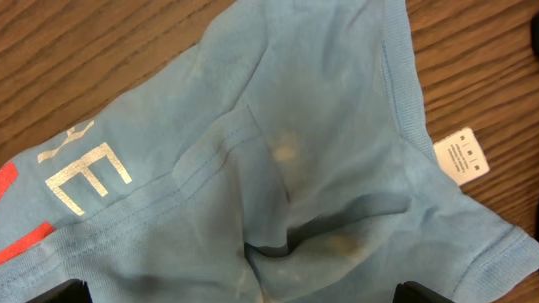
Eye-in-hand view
the white label located at x=461, y=156 depth estimate (inches): 6.7
width of the white label located at x=461, y=156 in scene (inches): 0.9
